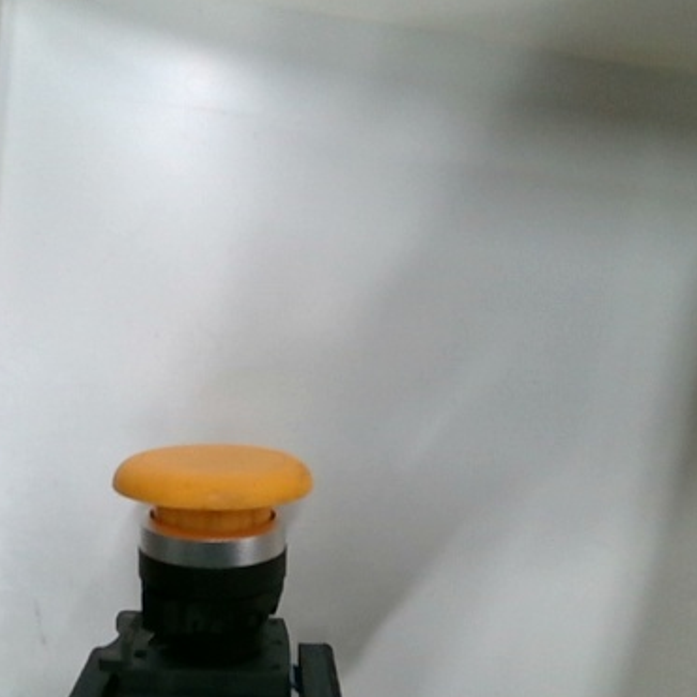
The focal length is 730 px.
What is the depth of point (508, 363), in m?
0.172
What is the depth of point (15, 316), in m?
0.167
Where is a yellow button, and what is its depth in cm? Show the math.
Location: (205, 489)
Endpoints: (115, 489), (309, 489)
Apparent span = 309 − 115 = 194 px
Real span ≈ 3.8 cm
Depth = focal length × real span ÷ apparent span = 730 × 3.8 ÷ 194 = 14.3 cm
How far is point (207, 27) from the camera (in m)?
0.158
